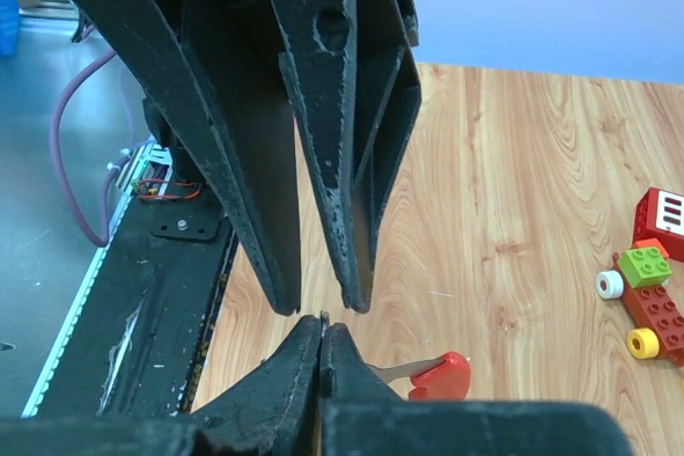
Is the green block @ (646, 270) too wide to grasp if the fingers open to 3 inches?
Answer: nope
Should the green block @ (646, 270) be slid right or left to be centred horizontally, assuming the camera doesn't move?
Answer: left
